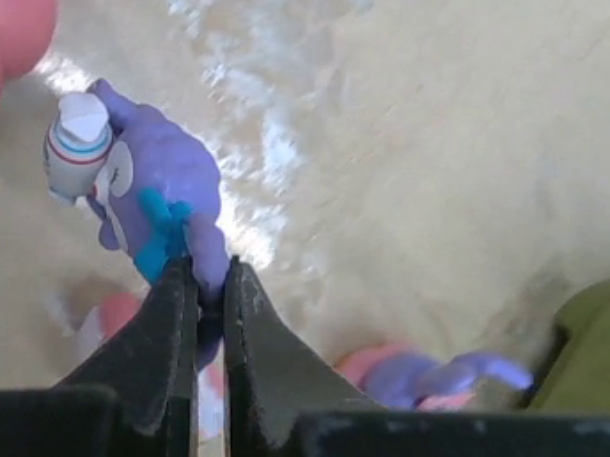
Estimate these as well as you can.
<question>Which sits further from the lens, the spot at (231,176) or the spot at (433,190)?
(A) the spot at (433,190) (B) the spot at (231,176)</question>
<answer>(A)</answer>
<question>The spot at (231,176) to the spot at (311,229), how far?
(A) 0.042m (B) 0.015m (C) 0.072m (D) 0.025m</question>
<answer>(A)</answer>
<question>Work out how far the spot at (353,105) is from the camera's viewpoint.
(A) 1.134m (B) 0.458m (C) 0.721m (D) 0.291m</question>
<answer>(D)</answer>
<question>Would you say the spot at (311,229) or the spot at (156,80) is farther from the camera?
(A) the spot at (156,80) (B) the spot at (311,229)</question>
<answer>(B)</answer>
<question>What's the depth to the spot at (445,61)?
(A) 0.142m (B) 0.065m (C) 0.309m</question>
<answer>(C)</answer>
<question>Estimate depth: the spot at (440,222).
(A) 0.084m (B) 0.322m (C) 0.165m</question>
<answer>(B)</answer>
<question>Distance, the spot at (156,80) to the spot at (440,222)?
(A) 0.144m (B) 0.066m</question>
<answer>(A)</answer>
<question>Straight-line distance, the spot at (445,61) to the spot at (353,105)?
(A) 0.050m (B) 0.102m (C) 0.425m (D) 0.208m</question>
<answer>(A)</answer>
